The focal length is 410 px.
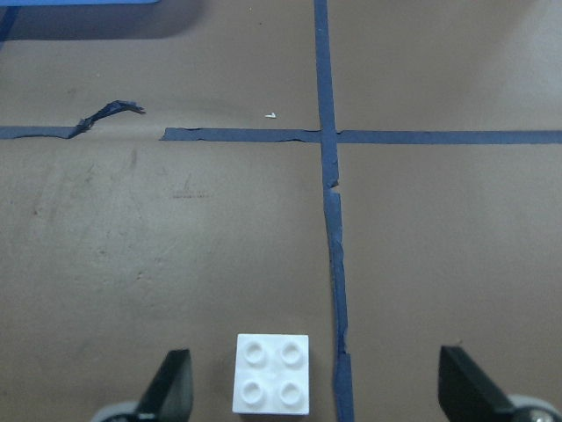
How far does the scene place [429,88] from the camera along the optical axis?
279mm

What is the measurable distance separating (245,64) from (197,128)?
6.4 centimetres

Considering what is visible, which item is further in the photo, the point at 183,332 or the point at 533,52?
the point at 533,52

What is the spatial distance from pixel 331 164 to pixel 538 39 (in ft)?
0.647

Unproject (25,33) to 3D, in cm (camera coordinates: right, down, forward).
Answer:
(-19.1, -13.2, 30.1)

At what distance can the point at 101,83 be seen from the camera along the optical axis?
27.9cm

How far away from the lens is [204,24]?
0.308m

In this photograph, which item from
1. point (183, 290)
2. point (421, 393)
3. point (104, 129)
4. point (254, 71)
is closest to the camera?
point (421, 393)

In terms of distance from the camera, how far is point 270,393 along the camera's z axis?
6.70 inches

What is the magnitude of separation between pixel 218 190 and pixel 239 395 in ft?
0.378

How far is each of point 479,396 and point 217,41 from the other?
0.903ft

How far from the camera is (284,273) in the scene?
21.7cm

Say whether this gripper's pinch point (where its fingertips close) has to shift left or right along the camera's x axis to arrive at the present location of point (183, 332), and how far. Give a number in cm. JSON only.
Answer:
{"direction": "left", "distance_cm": 6.1}

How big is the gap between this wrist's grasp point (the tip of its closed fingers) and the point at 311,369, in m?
0.039

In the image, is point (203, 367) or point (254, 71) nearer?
point (203, 367)

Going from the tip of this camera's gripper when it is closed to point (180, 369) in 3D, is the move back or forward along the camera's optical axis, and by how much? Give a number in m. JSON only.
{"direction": "back", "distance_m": 0.028}

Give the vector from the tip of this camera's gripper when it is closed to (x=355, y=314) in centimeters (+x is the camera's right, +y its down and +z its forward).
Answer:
(2.5, -0.5, 4.7)

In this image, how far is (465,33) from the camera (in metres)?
0.305

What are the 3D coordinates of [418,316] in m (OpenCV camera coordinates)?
(0.069, 0.054, 0.207)

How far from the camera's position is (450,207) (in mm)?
236

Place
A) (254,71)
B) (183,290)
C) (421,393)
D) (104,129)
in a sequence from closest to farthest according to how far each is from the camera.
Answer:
(421,393) < (183,290) < (104,129) < (254,71)

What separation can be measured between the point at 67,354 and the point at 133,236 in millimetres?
66

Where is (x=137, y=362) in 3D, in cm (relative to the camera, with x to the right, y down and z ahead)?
(-7.0, 7.3, 19.5)

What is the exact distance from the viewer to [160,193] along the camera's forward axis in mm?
239

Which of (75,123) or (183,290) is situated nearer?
(183,290)

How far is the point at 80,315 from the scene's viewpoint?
206 mm

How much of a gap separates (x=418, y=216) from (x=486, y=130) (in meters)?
0.082
